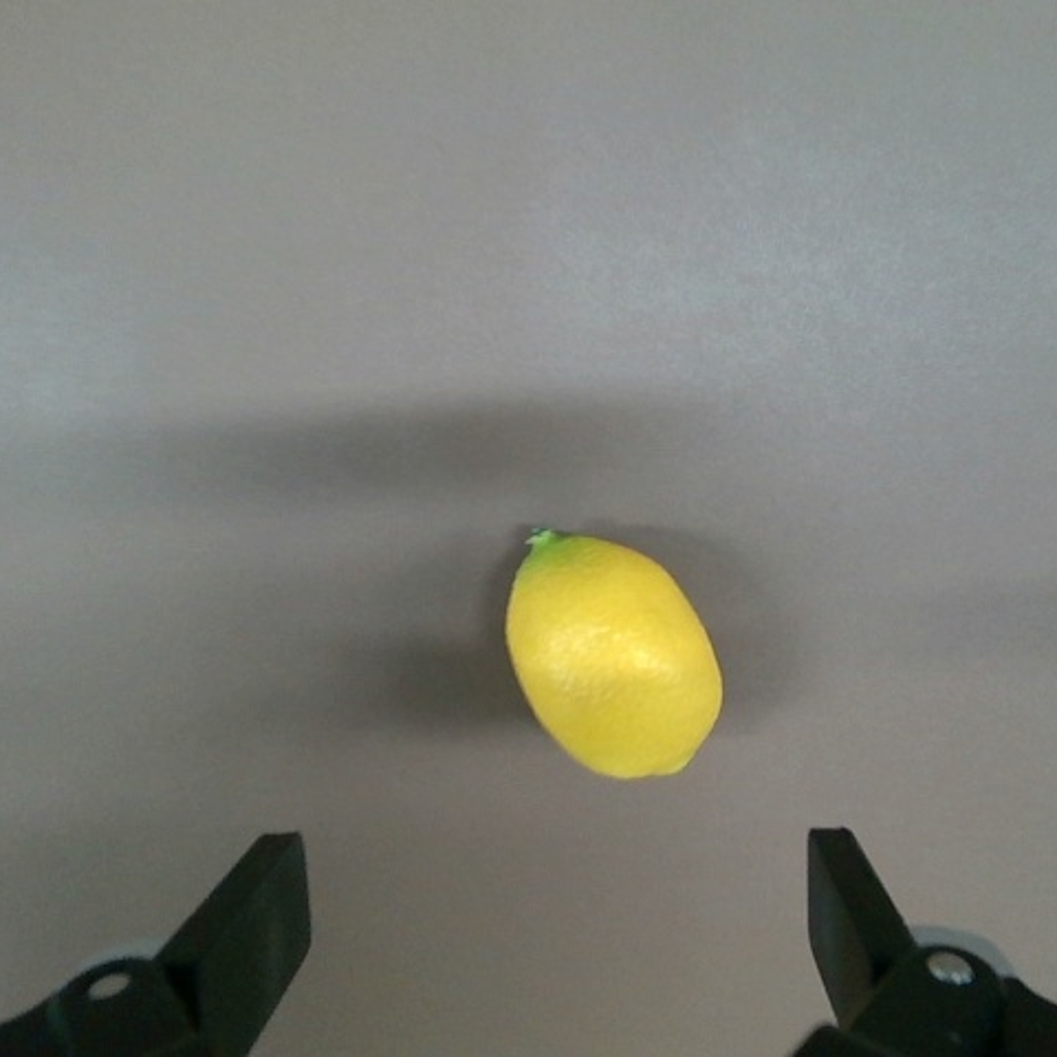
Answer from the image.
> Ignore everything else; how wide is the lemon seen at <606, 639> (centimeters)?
7.4 centimeters
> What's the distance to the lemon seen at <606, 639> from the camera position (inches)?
10.7 inches
